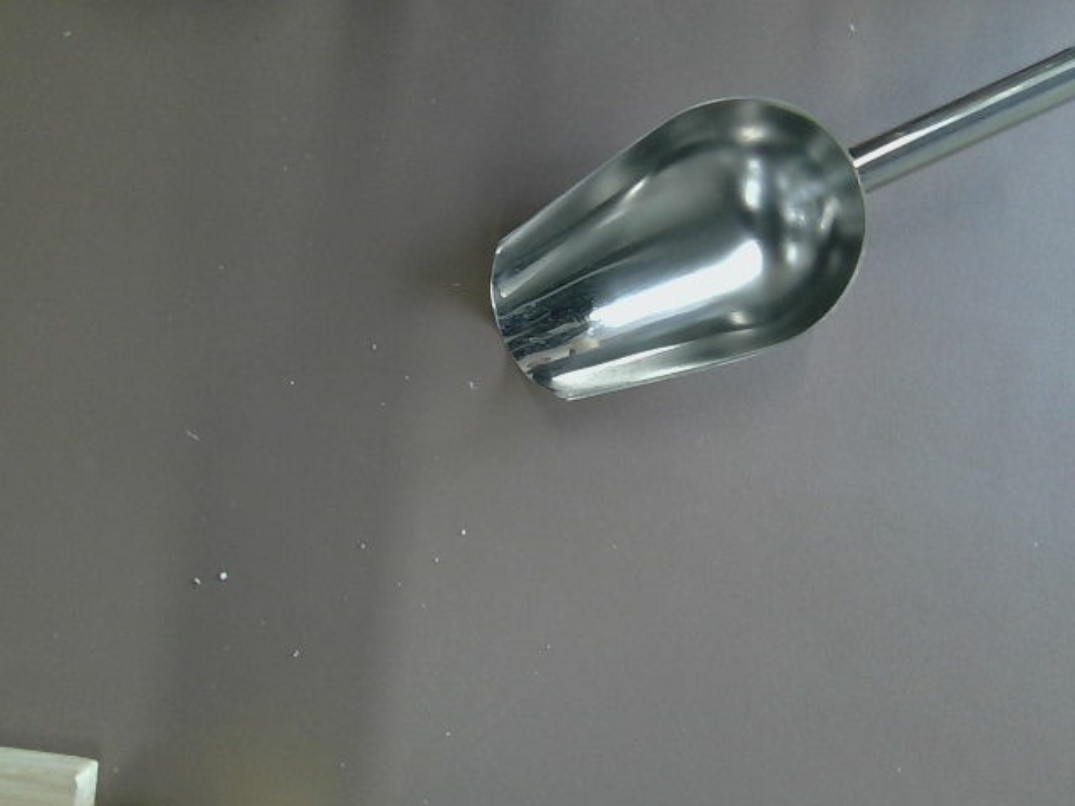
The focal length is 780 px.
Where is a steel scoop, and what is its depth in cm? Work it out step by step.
Location: (681, 244)
Opposite edges: (724, 99), (848, 284)
Apparent size = √((848 - 724)² + (284 - 99)²) = 223 px
Physical size ≈ 8.7 cm
Depth = focal length · physical size / apparent size = 780 · 8.7 / 223 = 30.4 cm
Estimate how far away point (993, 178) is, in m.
0.346
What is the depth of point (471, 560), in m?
0.338
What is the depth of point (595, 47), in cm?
33.6
